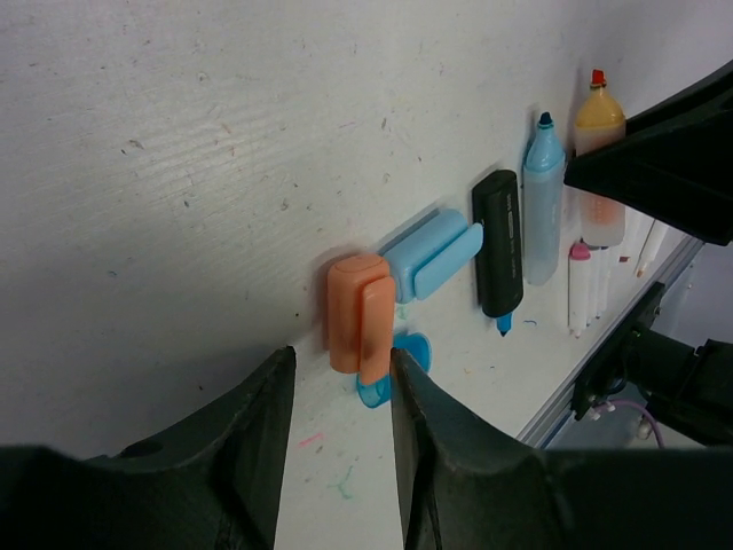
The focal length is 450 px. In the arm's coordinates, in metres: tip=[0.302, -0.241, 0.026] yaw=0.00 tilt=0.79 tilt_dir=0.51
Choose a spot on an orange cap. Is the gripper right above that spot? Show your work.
Orange cap: pixel (362, 291)
Spot straight below the gripper: (329, 338)
Gap right in the picture ≈ 0.010 m
Gap up in the picture ≈ 0.017 m
Picture right, in the arm's axes = (cos(yaw), sin(yaw)) = (cos(0.00), sin(0.00)) = (1.000, 0.000)
Picture up, in the arm's axes = (-sin(yaw), cos(yaw)) = (0.000, 1.000)
Move = gap right * picture right + gap up * picture up = 0.010 * (1.000, 0.000) + 0.017 * (0.000, 1.000) = (0.010, 0.017) m
New position = tip + move = (0.302, -0.241) + (0.010, 0.017) = (0.312, -0.224) m
Distance to move = sqrt(0.010^2 + 0.017^2) = 0.01972 m
Lined up (within 0.02 m)? 0.01972 < 0.02, so yes
